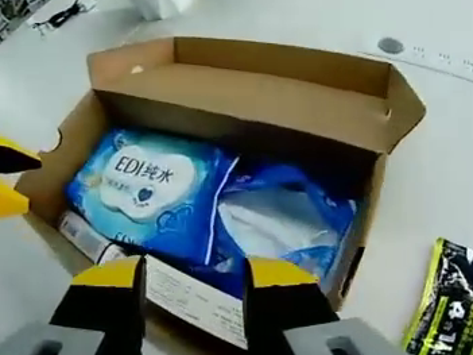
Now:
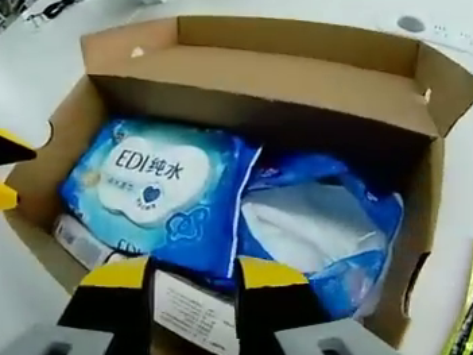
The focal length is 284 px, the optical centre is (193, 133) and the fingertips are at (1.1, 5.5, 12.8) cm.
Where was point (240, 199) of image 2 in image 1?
[217, 200]
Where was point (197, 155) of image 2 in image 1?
[184, 163]
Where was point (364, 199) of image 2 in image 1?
[323, 203]
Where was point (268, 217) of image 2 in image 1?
[240, 216]
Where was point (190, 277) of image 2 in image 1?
[175, 264]
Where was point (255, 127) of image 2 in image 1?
[233, 140]
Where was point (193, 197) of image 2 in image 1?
[180, 198]
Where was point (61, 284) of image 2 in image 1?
[65, 268]
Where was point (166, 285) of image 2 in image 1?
[155, 267]
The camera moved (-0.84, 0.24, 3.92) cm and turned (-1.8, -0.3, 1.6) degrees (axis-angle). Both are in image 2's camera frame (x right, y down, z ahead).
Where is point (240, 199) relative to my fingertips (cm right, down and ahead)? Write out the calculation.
Match in image 1: (217, 200)
Lens distortion: small
Corrected for the turn = (217, 200) rotated by (1.8, 0.3, -1.6) degrees = (220, 190)
Shift in x = 220 − 240 = -20 px
Pixels from centre = 220 − 193 = 27 px
Depth = (focal length × move right − pixels from centre × move ahead) ÷ shift = (284 × (-0.84) − 27 × 3.92) ÷ (-20) = (-238.56 − 105.84) ÷ (-20) = -344.4 ÷ (-20) = 17.2 cm
Right of the camera ≈ 3.0 cm
Down from the camera ≈ 4.2 cm
Offset = (right, down, depth) − fingertips = (3.0, 4.2, 17.2) − (1.1, 5.5, 12.8) = (1.9, -1.3, 4.4) cm
Is that point where the fingertips would close? no
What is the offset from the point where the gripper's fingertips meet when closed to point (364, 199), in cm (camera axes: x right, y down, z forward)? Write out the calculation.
Match in image 1: (323, 203)
Lens distortion: too large to triangulate
Depth ≈ 13.7 cm
Right of the camera ≈ 9.7 cm
Down from the camera ≈ 3.7 cm
Offset = (right, down, depth) − fingertips = (9.7, 3.7, 13.7) − (1.1, 5.5, 12.8) = (8.6, -1.8, 0.9) cm
Is that point where the fingertips would close? no
